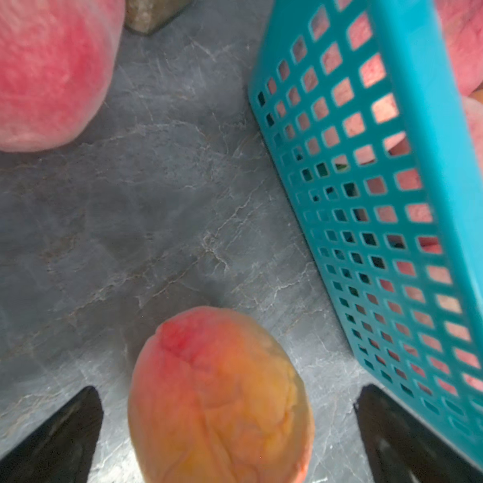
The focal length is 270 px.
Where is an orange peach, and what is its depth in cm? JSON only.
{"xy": [221, 420], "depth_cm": 8.1}
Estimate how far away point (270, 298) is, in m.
0.163
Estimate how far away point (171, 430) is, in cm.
8.0
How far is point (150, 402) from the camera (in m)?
0.084
